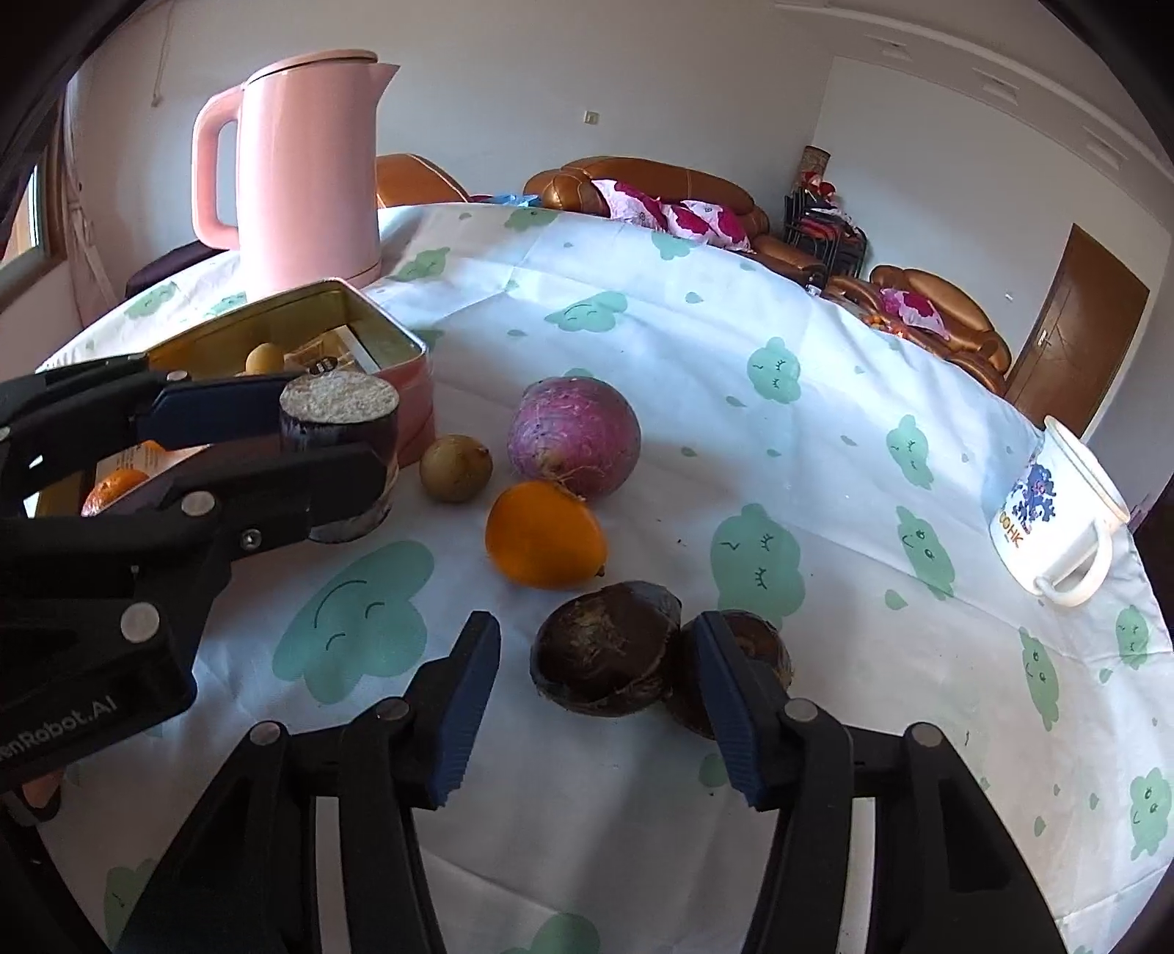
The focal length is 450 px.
> Would the dark round fruit at (756, 637) need a longer hook than the pink kettle to pull it in to the camera?
(a) yes
(b) no
(b)
> Would the camera flash's light be stronger by the time it reached the pink kettle than at the dark round fruit at (756, 637)?
(a) yes
(b) no
(b)
> Suppose the picture is rotated 270 degrees counterclockwise. Is the pink kettle then in the top or bottom half?
(a) top
(b) bottom
(a)
> With the photo rotated by two full turns, is the small brown fruit at (458, 465) to the right or left of the dark round fruit at (756, 637)?
(a) left
(b) right
(a)
> Turned a quarter turn clockwise, would the dark round fruit at (756, 637) sit above the small brown fruit at (458, 465) in the picture?
(a) no
(b) yes
(a)
> Would the dark round fruit at (756, 637) have a bigger row number than the pink kettle in an image array where row 0 is the top?
(a) yes
(b) no
(a)
